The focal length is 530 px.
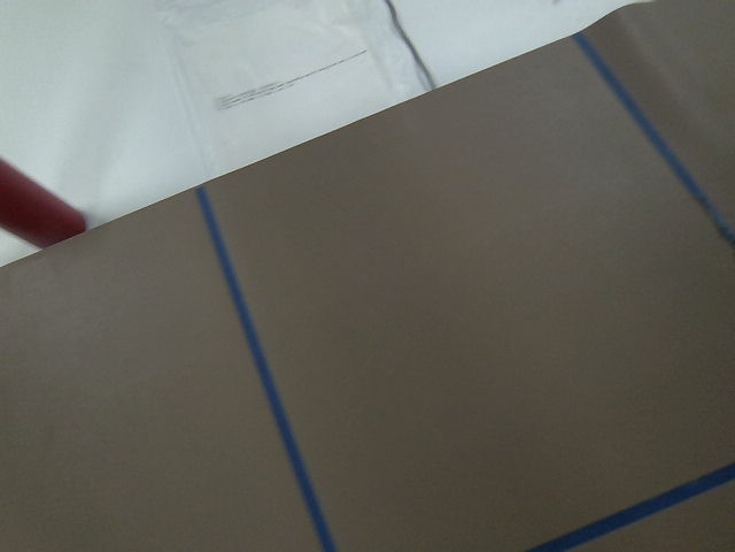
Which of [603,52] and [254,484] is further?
[603,52]

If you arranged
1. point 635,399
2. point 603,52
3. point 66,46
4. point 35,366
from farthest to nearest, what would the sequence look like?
1. point 66,46
2. point 603,52
3. point 35,366
4. point 635,399

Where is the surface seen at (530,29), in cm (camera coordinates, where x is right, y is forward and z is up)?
(17.3, 57.0, 26.7)

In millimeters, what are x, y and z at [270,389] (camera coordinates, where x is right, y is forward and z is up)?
(-76, 416, -86)

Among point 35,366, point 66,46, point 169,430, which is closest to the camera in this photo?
point 169,430

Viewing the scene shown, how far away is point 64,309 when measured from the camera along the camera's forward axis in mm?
458

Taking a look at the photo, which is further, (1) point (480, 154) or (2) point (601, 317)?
(1) point (480, 154)

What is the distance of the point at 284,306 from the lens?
437mm

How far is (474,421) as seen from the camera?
0.393 meters

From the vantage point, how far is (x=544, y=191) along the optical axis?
0.450 meters

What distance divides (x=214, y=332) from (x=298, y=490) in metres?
0.142

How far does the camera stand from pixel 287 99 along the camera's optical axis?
565mm

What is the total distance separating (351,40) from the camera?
23.35 inches

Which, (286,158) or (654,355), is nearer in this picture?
(654,355)

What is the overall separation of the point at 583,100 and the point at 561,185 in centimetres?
9.2

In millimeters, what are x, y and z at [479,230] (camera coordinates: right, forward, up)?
(92, 443, 40)

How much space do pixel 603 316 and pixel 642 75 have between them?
0.770 ft

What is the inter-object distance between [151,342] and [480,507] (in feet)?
0.942

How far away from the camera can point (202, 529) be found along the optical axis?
0.388 m

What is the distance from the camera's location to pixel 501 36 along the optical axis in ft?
1.875

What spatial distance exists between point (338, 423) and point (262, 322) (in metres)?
0.103

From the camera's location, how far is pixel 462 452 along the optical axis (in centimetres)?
38.6

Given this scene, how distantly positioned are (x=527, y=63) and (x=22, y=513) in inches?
22.31
